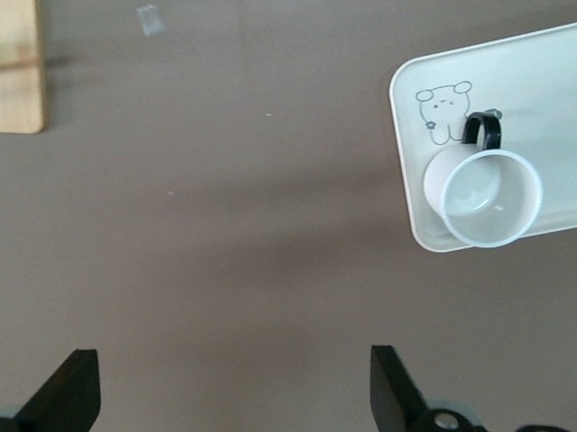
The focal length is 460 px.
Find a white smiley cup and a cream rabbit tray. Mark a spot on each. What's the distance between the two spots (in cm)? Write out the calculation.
White smiley cup: at (483, 191), depth ≈ 51.3 cm
Cream rabbit tray: at (565, 86), depth ≈ 48.5 cm
Gap in the image plane ≈ 13.4 cm
Depth gap = 51.3 - 48.5 = 2.8 cm
Straight-line distance = √(gap in the image plane² + depth gap²) = √(13.4² + 2.8²) = 13.7 cm
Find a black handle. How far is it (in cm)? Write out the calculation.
Location: (489, 121)
Opposite edges: (464, 128), (499, 132)
Span in the image = √((499 - 464)² + (132 - 128)²) = 35 px
True span ≈ 3.4 cm
Distance = focal length · true span / span in the image = 460 · 3.4 / 35 = 44.7 cm
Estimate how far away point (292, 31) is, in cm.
48.8
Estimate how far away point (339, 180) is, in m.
0.52
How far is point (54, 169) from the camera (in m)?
0.53
